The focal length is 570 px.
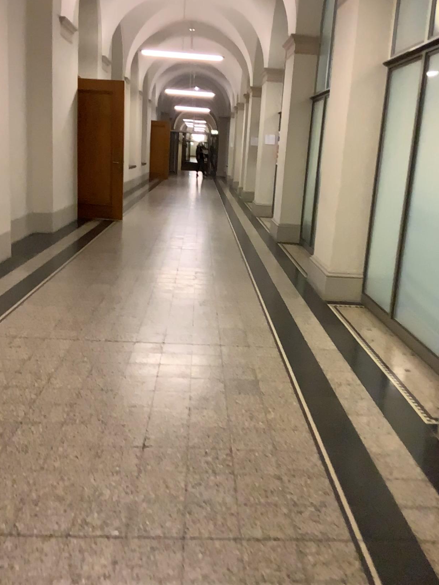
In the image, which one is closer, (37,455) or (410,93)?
(37,455)

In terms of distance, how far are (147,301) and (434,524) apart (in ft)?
10.6

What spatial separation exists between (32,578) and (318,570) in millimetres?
916

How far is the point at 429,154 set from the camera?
4.01 meters

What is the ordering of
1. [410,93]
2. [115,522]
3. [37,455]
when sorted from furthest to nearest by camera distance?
[410,93], [37,455], [115,522]

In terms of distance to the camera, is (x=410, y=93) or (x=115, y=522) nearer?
(x=115, y=522)

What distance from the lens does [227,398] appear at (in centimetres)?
319

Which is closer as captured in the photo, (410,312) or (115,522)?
(115,522)

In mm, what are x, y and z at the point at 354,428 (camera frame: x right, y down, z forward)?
(681, 687, 2907)

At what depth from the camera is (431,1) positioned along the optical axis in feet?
13.0

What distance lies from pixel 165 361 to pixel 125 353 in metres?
0.29

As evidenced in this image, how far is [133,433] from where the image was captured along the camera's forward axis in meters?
2.74

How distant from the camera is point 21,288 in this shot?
5.02 meters

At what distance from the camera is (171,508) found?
221 cm

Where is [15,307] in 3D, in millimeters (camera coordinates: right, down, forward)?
(-1612, 117, 4552)

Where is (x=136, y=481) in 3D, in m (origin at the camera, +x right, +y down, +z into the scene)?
(-0.34, 0.77, 2.36)

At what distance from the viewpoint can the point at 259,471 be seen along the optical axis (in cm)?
249

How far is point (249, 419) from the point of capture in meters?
2.95

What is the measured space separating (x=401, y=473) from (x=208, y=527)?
3.05ft

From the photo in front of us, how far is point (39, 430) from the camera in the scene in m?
2.72

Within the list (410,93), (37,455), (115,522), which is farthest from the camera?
(410,93)

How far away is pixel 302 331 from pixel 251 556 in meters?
2.61

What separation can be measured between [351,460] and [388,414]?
0.60 m
